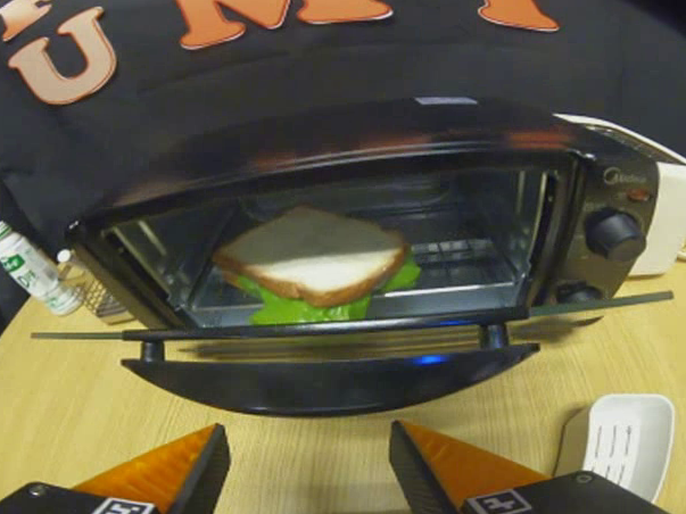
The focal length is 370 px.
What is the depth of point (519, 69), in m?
0.42
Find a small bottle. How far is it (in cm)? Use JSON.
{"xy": [29, 264], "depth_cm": 41.0}
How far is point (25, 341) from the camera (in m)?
0.48
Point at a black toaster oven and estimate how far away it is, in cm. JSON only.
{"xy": [560, 218], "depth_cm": 15.5}
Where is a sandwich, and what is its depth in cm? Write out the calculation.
Position in the image: (317, 258)
Edge pixels: (259, 298), (393, 231)
Size in the image = sqrt((393 - 259)^2 + (298 - 231)^2) = 150 px
Physical size ≈ 11.1 cm
Distance from the camera = focal length * physical size / size in the image = 370 * 11.1 / 150 = 27.4 cm
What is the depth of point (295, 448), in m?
0.26
